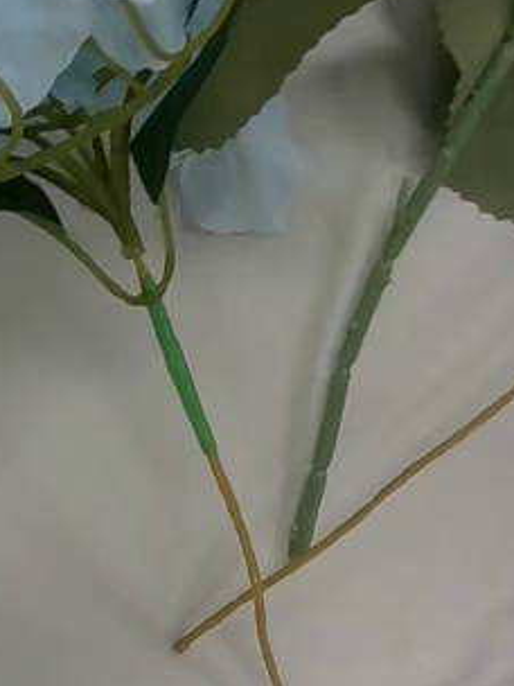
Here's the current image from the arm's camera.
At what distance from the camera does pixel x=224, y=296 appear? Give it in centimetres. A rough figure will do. 25 centimetres
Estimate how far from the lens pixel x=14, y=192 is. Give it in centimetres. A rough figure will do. 22 centimetres
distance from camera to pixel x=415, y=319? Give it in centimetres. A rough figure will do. 27 centimetres
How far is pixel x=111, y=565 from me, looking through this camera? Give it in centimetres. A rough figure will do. 25 centimetres
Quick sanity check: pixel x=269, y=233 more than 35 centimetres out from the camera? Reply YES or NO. NO
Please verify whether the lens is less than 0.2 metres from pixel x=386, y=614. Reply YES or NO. NO
